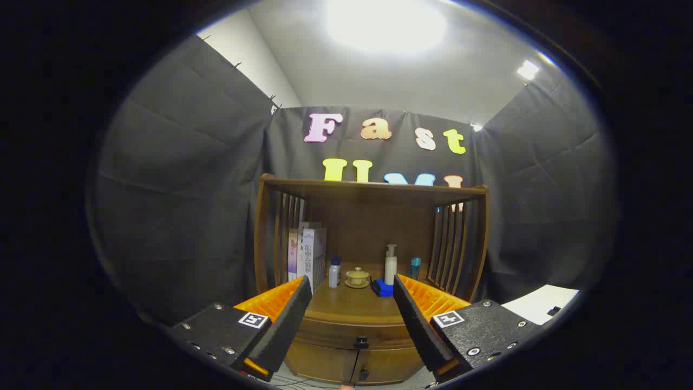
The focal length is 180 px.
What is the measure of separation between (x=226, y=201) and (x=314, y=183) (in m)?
0.773

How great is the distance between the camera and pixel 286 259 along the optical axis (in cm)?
52.2

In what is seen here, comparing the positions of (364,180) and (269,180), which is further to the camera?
(364,180)

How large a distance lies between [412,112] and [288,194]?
1.423 metres

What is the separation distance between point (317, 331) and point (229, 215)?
2.766ft

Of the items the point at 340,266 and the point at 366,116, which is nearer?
the point at 340,266

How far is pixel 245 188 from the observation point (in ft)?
3.173

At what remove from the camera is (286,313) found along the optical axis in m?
0.080

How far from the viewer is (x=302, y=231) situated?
0.528 meters

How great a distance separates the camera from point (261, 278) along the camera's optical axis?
34.8 cm

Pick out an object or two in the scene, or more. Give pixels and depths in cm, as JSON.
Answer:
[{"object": "closed drawer", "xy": [354, 331], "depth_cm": 30.9}]

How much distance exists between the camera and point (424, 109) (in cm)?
235.1

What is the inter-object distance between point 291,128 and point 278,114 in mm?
250

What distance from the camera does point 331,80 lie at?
2.042 meters

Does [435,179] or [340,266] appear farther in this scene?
[435,179]

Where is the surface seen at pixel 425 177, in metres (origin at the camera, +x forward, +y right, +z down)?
(1.169, 0.522, -0.200)

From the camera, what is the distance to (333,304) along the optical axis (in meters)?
0.430

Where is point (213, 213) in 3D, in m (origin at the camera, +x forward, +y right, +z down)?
(0.735, -0.740, 0.071)
